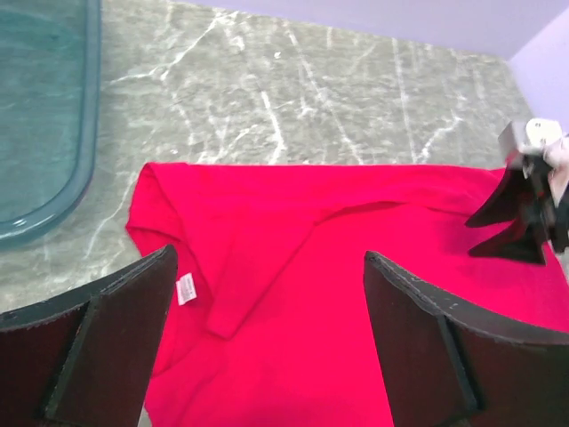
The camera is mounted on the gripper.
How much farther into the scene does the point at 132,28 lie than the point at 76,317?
Around 40.1cm deeper.
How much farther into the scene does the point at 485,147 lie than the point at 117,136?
Around 24.6cm deeper.
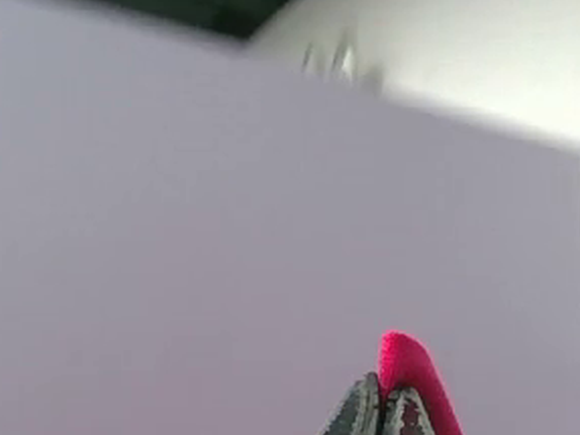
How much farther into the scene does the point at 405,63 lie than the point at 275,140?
Around 99.1cm deeper.
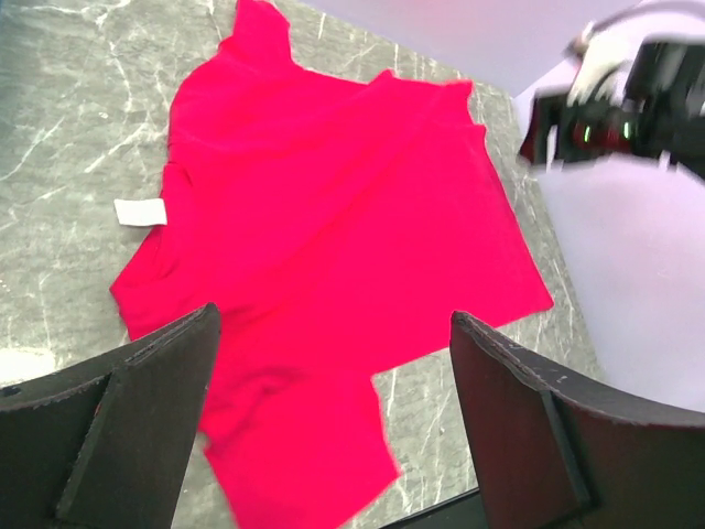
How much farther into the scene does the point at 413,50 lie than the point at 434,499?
Around 30.0cm deeper.
